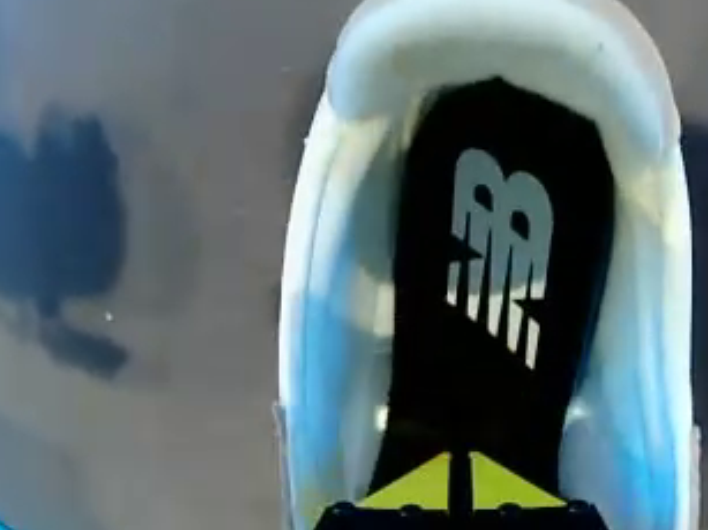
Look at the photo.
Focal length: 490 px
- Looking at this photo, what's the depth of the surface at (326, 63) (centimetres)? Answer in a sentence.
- The surface at (326, 63) has a depth from the camera of 17.5 centimeters.
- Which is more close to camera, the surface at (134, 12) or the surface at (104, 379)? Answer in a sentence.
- Of the surface at (134, 12) and the surface at (104, 379), the lower depth value goes to the surface at (134, 12).
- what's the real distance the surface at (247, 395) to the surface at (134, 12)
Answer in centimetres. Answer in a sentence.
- The Euclidean distance from the surface at (247, 395) to the surface at (134, 12) measures 18.6 centimeters.
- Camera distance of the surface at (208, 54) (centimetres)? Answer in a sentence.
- The distance between the lens and the surface at (208, 54) is 18.8 centimeters.
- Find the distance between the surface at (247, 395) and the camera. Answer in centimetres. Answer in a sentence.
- Seen from the camera, the surface at (247, 395) lies at a depth of 20.8 centimeters.
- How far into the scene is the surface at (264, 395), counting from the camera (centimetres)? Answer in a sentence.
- The distance from the camera to the surface at (264, 395) is 20.5 centimeters.
